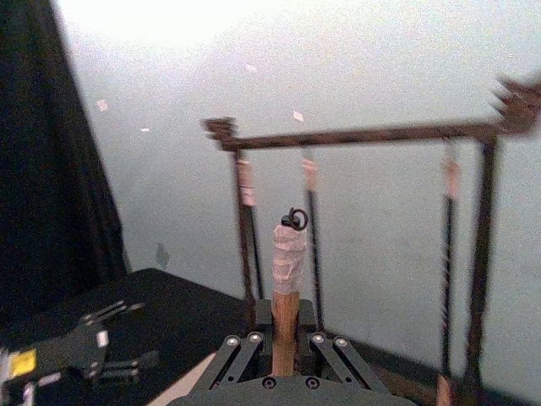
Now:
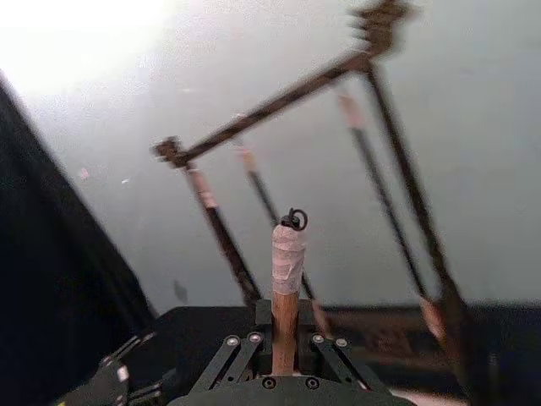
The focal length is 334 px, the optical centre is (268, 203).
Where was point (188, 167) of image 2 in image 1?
[237, 155]
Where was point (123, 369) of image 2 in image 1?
[104, 334]
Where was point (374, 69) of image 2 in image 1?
[497, 146]
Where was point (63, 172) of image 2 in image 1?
[81, 96]
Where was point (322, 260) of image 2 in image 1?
[323, 282]
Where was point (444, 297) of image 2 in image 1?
[465, 383]
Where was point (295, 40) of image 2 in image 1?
[386, 63]
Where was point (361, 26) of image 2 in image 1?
[502, 97]
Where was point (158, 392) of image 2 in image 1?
[135, 371]
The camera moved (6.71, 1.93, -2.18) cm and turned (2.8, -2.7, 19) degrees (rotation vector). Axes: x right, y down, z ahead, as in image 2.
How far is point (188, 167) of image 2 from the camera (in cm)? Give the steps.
Same point in image 1: (237, 155)
Lens distortion: small
Without the rotation = (237, 155) rotated by (-2.8, 2.7, -19) degrees = (242, 181)
Shift in x = 242 − 188 = 54 px
Pixels from centre = 242 − 268 = -26 px
Depth = (focal length × move right − pixels from centre × move ahead) / shift = (334 × 6.71 − (-26) × (-2.18)) / 54 = (2241.14 − 56.68) / 54 = 2184.46 / 54 = 40.5 cm
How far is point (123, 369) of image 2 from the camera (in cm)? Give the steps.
Same point in image 1: (104, 334)
Lens distortion: small
Without the rotation = (104, 334) rotated by (-2.8, 2.7, -19) degrees = (173, 395)
Shift in x = 173 − 123 = 50 px
Pixels from centre = 173 − 268 = -95 px
Depth = (focal length × move right − pixels from centre × move ahead) / shift = (334 × 6.71 − (-95) × (-2.18)) / 50 = (2241.14 − 207.1) / 50 = 2034.04 / 50 = 40.7 cm
